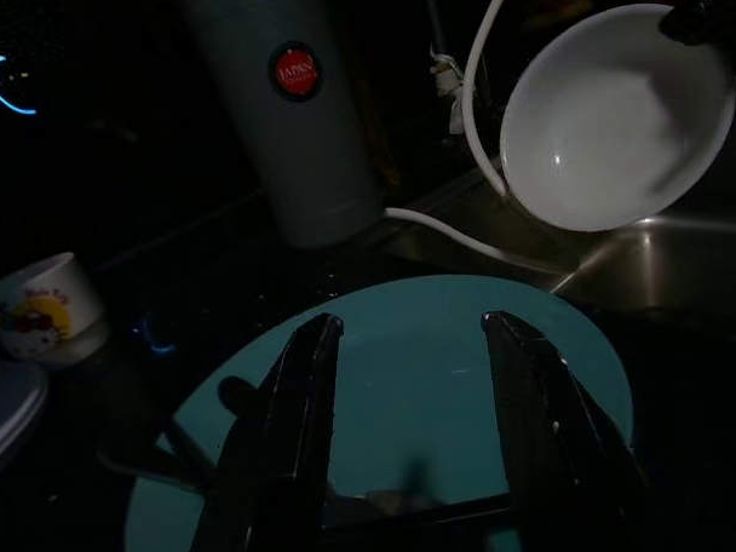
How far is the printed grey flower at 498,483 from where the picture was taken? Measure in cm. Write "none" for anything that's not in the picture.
none
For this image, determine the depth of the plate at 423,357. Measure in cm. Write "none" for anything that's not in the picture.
Around 25.7 centimeters.
